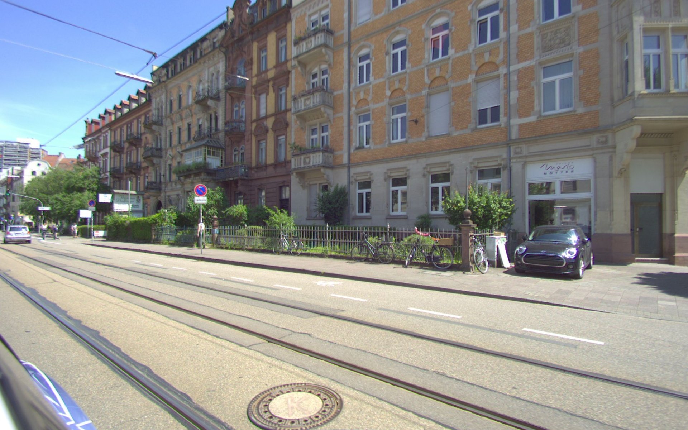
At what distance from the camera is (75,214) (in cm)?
4475

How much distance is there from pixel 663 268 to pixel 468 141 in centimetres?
880

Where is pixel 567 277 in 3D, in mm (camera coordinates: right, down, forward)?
(5898, 1606, 9231)

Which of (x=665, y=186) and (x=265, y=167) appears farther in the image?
(x=265, y=167)

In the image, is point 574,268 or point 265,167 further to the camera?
point 265,167

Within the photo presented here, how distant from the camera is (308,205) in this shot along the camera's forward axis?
2456 centimetres

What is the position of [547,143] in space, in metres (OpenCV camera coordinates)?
(8.73, -2.86, 14.96)

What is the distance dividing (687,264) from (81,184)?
5692cm

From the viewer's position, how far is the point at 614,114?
13.5m

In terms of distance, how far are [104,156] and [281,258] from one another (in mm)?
51802

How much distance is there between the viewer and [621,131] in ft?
42.9

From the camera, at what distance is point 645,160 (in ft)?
44.5

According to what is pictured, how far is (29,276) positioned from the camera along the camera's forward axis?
33.9ft

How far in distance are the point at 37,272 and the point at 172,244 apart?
13447 millimetres

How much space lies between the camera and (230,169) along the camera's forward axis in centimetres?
2946

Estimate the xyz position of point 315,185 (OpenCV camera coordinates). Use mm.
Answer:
(-1522, -1878, 24032)

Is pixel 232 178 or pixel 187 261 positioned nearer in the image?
pixel 187 261

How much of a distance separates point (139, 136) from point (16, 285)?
41.5 m

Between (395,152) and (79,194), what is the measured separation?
151 feet

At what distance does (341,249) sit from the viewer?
14620 millimetres

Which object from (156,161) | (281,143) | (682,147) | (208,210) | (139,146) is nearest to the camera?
(682,147)

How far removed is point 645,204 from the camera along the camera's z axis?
13.6 meters

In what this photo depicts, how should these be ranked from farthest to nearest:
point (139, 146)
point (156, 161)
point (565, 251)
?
point (139, 146), point (156, 161), point (565, 251)
